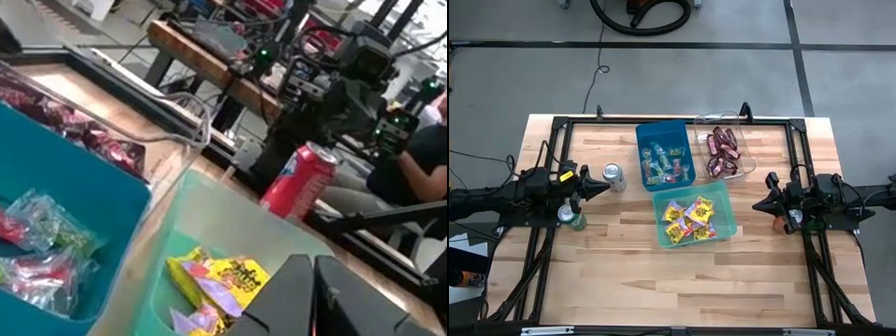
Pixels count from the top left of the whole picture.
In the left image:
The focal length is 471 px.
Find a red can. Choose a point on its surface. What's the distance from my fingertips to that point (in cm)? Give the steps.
Where the fingertips would meet: at (317, 280), depth: about 11.0 cm
Red can: at (300, 181), depth: about 64.9 cm
Forward = object depth - fingertip depth = 64.9 - 11.0 = 53.9 cm
Right of the fingertips: about 2.7 cm
Down from the fingertips: about -4.1 cm
Total distance = sqrt(forward^2 + right^2 + down^2) = sqrt(53.9^2 + 2.7^2 + (-4.1)^2) = 54.1 cm
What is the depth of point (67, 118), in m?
0.485
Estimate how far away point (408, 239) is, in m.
2.157
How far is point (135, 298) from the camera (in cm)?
36.7
